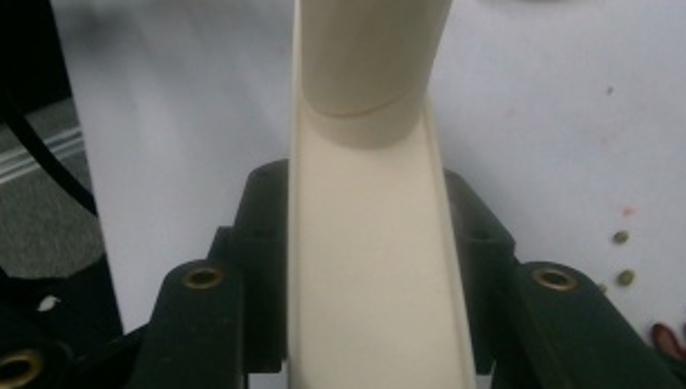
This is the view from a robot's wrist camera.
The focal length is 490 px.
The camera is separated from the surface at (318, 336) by 7.2 centimetres.
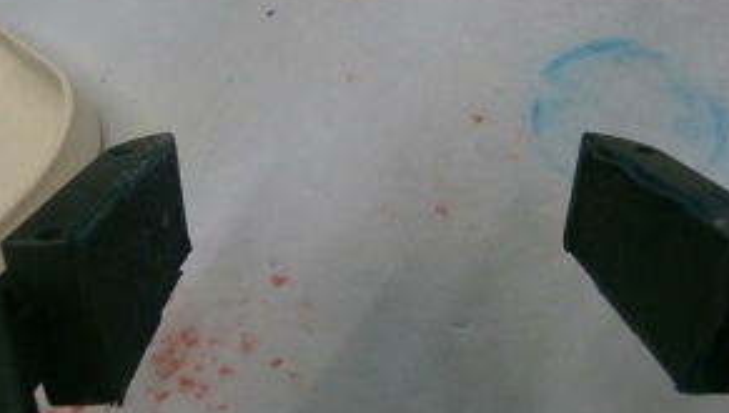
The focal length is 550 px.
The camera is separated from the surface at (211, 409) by 13.0 centimetres.
